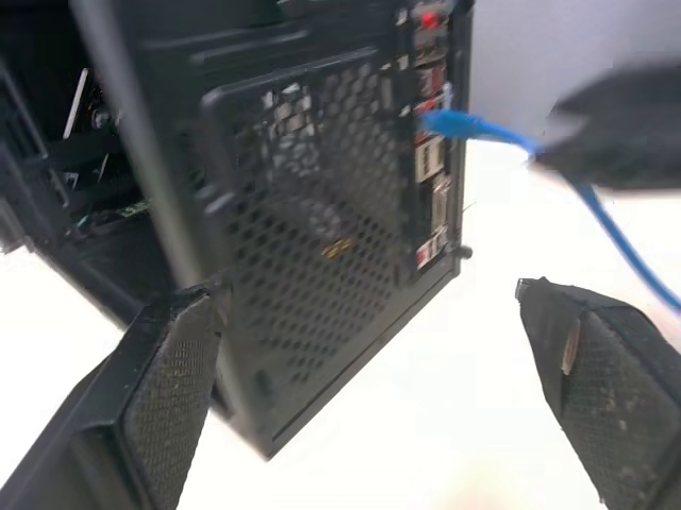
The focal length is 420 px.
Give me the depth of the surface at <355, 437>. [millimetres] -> 213 mm
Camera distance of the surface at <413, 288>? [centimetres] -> 26.7 cm
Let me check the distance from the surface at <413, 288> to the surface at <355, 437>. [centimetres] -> 9.8 cm
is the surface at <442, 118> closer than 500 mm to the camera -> yes
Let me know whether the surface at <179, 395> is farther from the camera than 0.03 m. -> yes
